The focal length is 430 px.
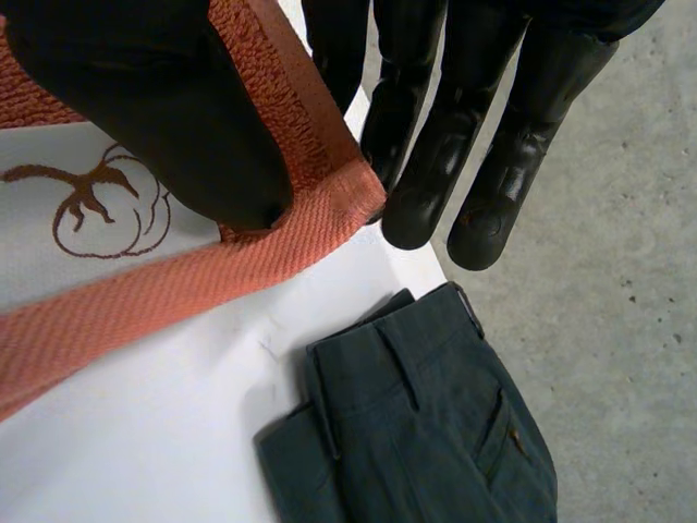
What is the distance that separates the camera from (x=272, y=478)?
195 millimetres

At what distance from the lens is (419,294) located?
0.477m

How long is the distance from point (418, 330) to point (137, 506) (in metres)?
0.186

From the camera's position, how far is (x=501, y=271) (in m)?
0.574

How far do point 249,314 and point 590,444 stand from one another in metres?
0.621

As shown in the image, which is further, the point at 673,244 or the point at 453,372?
the point at 673,244

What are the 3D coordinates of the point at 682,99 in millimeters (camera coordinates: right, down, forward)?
(351, -164, 442)

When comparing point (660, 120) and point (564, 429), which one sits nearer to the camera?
point (660, 120)

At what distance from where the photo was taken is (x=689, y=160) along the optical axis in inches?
18.06

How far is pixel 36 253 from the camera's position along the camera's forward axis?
14.4 cm

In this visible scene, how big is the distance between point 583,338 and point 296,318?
1.542ft

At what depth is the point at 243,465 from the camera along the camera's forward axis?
19.0 centimetres

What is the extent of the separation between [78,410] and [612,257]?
1.853 ft

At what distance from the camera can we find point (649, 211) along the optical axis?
48.9 cm

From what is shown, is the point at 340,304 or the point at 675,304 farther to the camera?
the point at 675,304

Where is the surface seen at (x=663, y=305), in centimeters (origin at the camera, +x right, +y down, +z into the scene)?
(39.1, 5.9, 52.1)

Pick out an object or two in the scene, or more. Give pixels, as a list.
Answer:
- white label (99, 208)

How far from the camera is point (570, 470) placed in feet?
2.133
